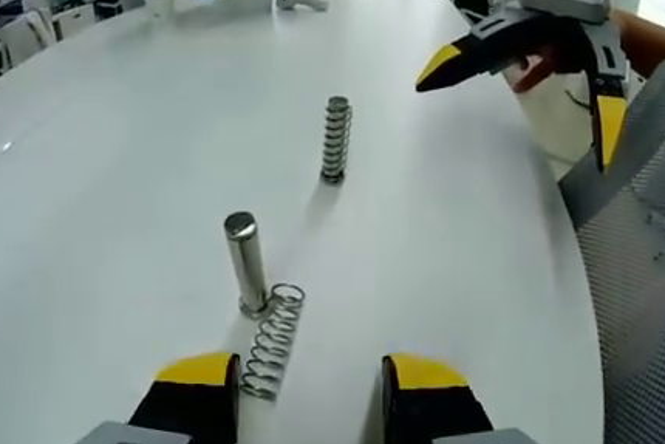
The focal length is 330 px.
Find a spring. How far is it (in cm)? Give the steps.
Pixel: (266, 342)
Edge pixels: (253, 335), (291, 346)
Size in pixels = √((291 − 253)² + (346 − 335)²) = 40 px
True size ≈ 1.7 cm
Distance from the camera = focal length × true size / size in pixels = 330 × 1.7 / 40 = 14.0 cm
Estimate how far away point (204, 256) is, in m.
0.170
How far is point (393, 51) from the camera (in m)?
0.445
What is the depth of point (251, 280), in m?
0.126
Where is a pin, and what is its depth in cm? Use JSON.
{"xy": [245, 262], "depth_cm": 11.6}
